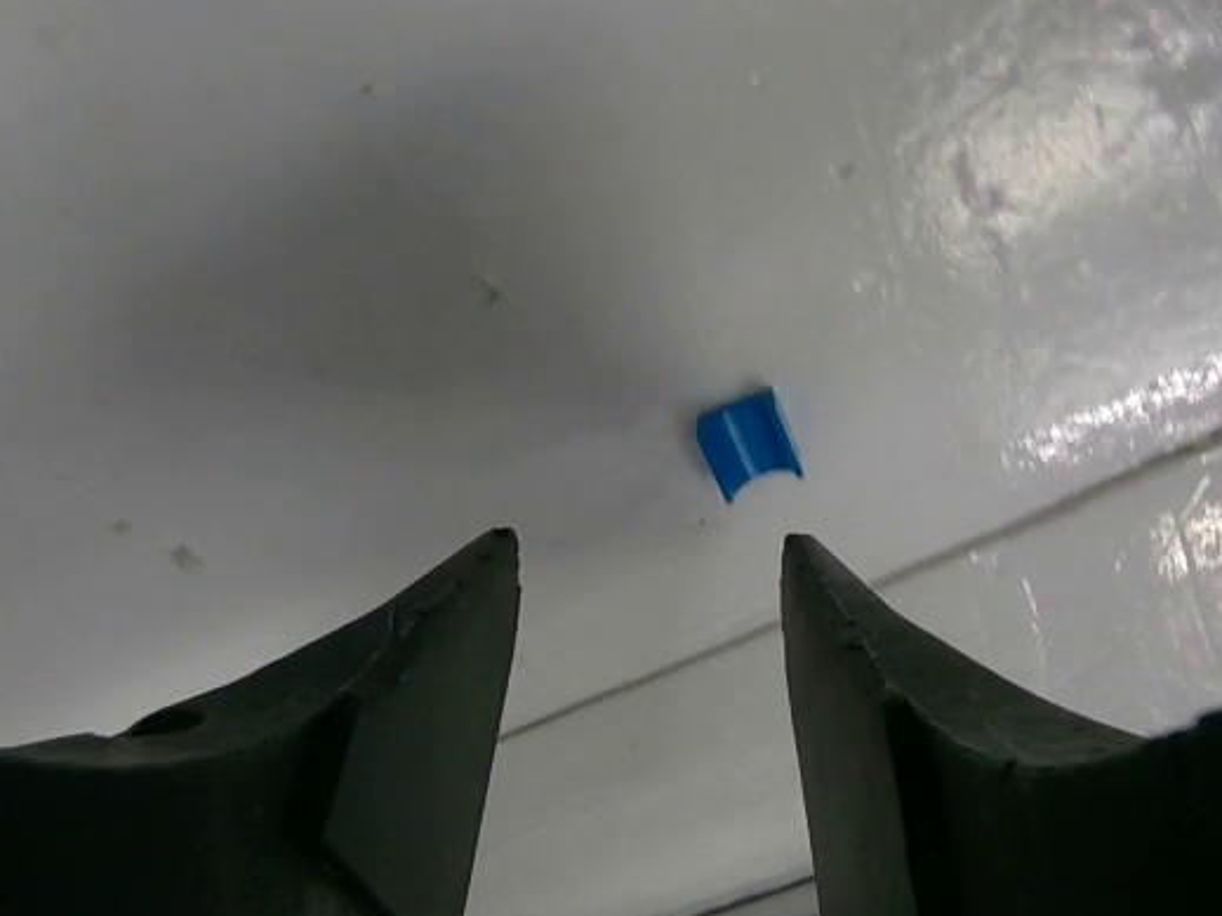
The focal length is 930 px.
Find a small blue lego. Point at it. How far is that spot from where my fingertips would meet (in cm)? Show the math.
Where the fingertips would meet: at (645, 553), depth ≈ 14.9 cm
Small blue lego: at (745, 441), depth ≈ 17.8 cm
Forward = object depth - fingertip depth = 17.8 - 14.9 = 2.9 cm
Right of the fingertips ≈ 1.8 cm
Down from the fingertips ≈ -1.8 cm
Distance = √(forward² + right² + down²) = √(2.9² + 1.8² + (-1.8)²) = 3.9 cm
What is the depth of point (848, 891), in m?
0.090
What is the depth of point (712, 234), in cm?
17.0
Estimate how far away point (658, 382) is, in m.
0.182
